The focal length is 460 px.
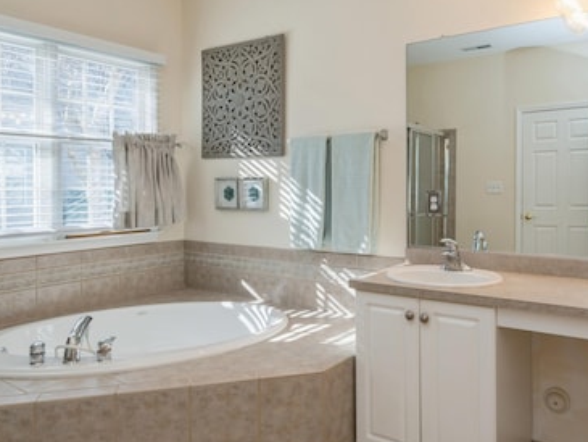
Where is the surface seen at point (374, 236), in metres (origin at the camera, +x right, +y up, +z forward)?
(0.44, -0.08, 2.47)

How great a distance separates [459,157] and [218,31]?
1.93 meters

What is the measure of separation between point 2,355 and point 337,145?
180 cm

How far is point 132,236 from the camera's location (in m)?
3.22

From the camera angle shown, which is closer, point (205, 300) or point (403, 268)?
point (403, 268)

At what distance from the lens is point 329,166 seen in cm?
262

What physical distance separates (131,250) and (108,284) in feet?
0.82

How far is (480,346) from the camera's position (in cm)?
166

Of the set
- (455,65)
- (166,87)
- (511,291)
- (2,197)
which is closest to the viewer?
(511,291)

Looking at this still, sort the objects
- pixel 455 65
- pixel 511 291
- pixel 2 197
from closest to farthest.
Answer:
1. pixel 511 291
2. pixel 455 65
3. pixel 2 197

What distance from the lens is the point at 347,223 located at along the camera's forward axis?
254 centimetres

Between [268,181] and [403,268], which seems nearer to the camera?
[403,268]

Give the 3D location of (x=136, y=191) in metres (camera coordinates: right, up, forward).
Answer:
(-0.98, 0.20, 3.08)

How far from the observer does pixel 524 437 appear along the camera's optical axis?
1.96 metres

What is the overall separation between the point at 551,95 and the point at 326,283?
1.56 m

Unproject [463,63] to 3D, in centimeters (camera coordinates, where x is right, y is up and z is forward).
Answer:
(84, 78, 214)

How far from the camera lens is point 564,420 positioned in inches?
77.3

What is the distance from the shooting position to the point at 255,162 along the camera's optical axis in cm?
306

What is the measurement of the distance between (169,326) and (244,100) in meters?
1.47

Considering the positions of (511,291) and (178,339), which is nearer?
(511,291)

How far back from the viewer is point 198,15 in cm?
328

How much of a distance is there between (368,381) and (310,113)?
5.02ft

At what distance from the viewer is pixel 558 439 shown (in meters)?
1.99
